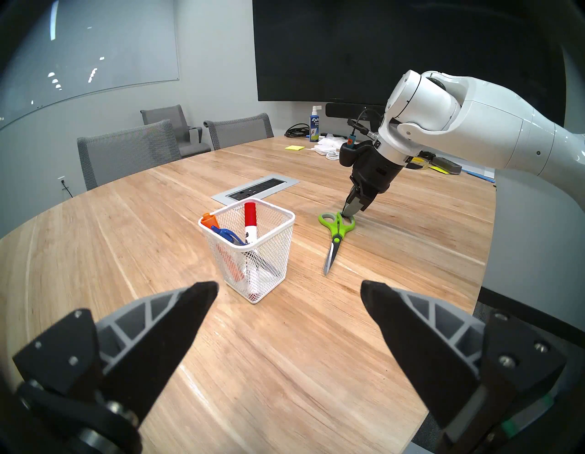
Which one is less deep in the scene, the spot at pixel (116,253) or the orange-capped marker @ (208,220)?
the orange-capped marker @ (208,220)
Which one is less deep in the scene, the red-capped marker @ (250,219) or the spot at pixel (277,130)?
the red-capped marker @ (250,219)
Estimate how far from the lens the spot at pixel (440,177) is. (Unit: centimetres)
Somewhere near 73.4 centimetres.
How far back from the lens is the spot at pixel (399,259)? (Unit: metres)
Somewhere near 0.373 metres.
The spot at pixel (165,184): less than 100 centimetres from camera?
Yes.
